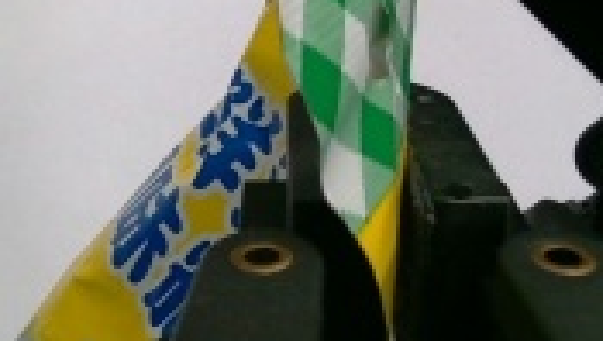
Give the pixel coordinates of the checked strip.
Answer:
(342, 12)

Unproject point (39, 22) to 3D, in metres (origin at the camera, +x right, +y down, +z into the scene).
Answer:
(-0.111, -0.063, 0.312)

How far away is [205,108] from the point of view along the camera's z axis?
13.31 inches

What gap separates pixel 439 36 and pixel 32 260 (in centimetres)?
31.0

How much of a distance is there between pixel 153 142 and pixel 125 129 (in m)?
0.013

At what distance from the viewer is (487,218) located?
0.082 meters

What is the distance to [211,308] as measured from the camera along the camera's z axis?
69mm

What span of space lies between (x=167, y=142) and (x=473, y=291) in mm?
246

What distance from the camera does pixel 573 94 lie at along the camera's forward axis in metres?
0.539

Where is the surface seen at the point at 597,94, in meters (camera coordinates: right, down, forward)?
(0.221, -0.057, 0.559)

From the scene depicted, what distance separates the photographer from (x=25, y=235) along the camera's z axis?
262 millimetres

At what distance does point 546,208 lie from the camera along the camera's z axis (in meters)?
0.298

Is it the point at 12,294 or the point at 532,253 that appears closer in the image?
the point at 532,253

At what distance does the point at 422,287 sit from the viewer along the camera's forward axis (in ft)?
0.277

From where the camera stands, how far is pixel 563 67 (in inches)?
21.70

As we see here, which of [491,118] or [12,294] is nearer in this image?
[12,294]

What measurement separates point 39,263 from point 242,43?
0.161m
